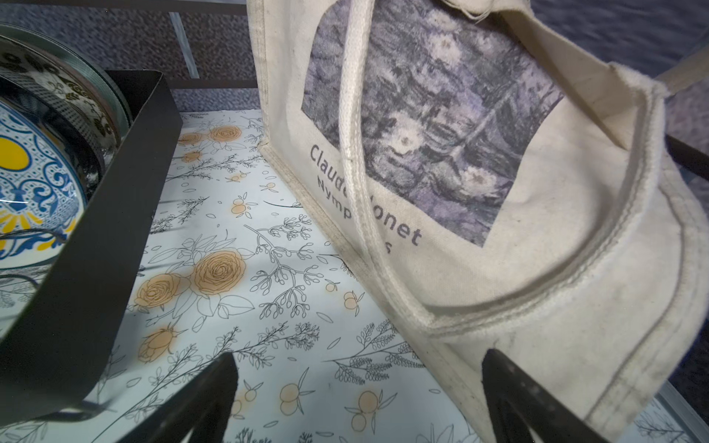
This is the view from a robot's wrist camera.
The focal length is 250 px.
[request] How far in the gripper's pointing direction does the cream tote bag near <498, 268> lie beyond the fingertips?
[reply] 0.048 metres
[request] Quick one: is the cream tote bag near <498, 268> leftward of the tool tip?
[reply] No
